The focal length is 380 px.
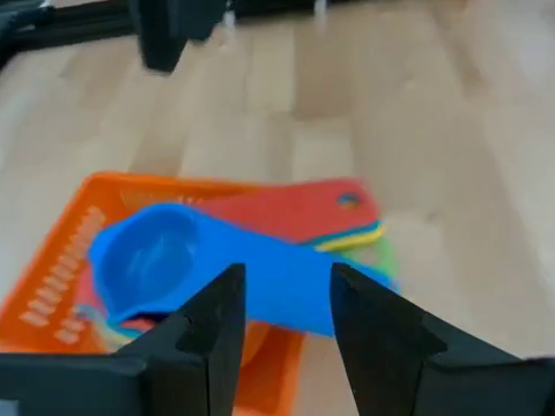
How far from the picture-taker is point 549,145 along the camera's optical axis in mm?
279

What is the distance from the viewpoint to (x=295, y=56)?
396 mm

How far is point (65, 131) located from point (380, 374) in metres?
0.390

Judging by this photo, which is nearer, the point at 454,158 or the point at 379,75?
the point at 454,158

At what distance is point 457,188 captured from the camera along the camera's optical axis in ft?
0.864

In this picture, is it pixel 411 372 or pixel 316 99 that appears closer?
pixel 411 372

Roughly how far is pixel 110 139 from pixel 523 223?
338 millimetres

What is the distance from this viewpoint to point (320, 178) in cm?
28.3

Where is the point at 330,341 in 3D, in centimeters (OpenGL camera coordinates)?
(2.9, -7.4, -20.8)

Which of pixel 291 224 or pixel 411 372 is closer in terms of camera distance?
pixel 411 372

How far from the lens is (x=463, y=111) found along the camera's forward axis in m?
0.312

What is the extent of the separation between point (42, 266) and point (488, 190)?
11.07 inches

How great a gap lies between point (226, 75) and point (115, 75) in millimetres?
138

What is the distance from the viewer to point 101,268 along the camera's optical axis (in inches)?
6.31

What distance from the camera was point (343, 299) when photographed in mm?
93

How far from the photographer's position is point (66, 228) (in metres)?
0.210

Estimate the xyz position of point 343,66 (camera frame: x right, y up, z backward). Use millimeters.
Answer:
(64, 139, -372)
